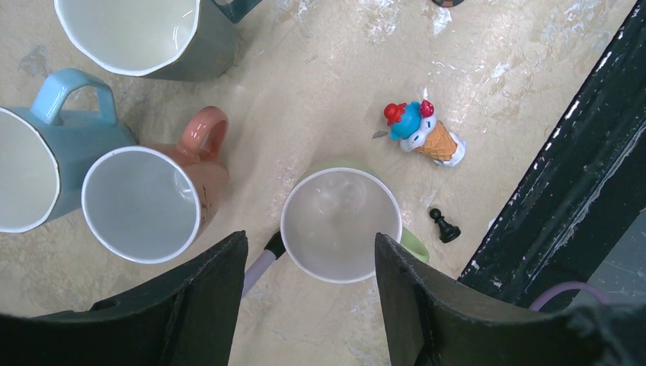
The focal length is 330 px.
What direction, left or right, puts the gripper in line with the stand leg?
For alignment with the stand leg, the direction of travel is left.
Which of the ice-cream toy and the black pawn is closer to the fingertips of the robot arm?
Of the two candidates, the ice-cream toy and the black pawn, the one nearest the TCP is the ice-cream toy.
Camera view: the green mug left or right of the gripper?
The side of the gripper that the green mug is on is the right.
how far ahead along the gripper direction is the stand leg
Only counting the approach direction, the stand leg is forward of the fingertip plane by 6.7 cm.
